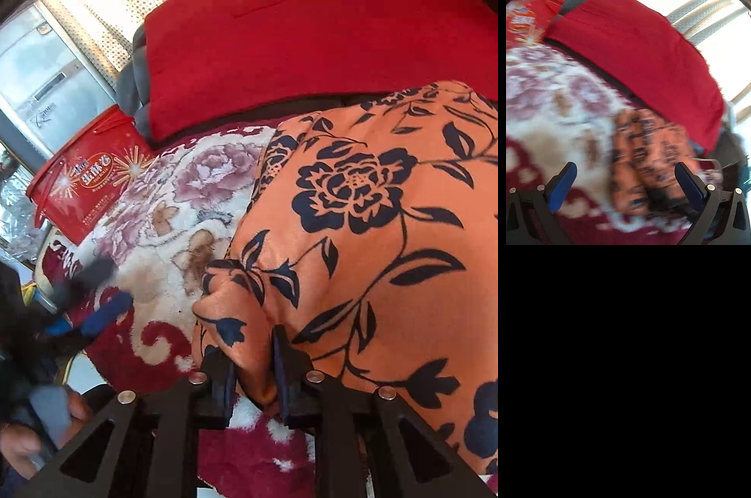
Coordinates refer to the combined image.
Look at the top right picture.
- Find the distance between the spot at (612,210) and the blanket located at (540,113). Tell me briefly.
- The distance is about 18.1 centimeters.
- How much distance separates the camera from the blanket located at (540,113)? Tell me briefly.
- About 13.7 centimeters from the camera.
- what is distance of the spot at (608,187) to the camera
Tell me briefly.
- Its depth is about 15.7 centimeters.
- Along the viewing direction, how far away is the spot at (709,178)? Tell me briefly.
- Somewhere near 58.3 centimeters.
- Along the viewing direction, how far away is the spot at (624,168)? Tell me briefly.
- It's about 17.2 centimeters away.
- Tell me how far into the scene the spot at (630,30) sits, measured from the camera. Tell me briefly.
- 43.2 centimeters or so.
